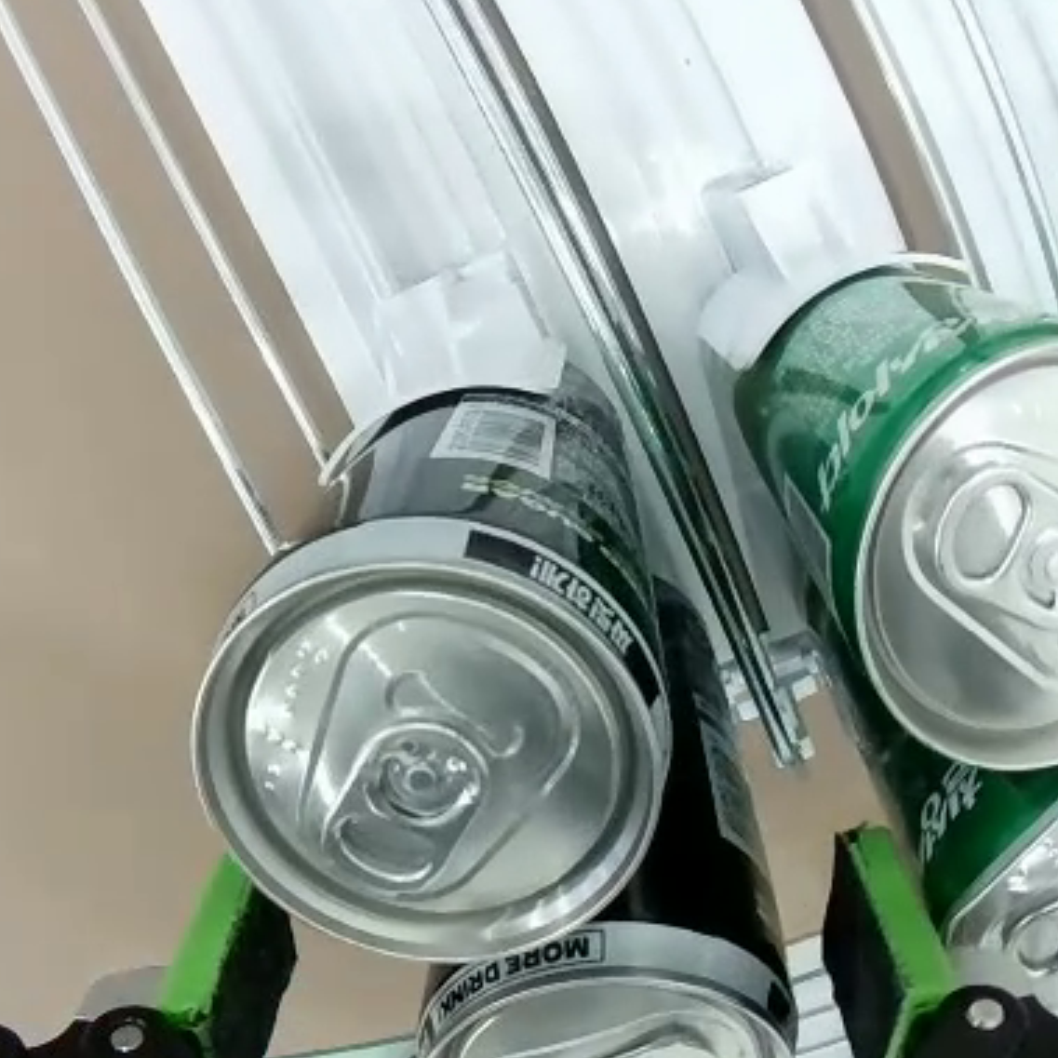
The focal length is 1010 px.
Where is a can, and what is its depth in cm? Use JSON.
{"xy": [431, 735], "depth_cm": 10.8}
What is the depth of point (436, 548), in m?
0.10
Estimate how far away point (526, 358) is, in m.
0.20
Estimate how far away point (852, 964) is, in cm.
11.9
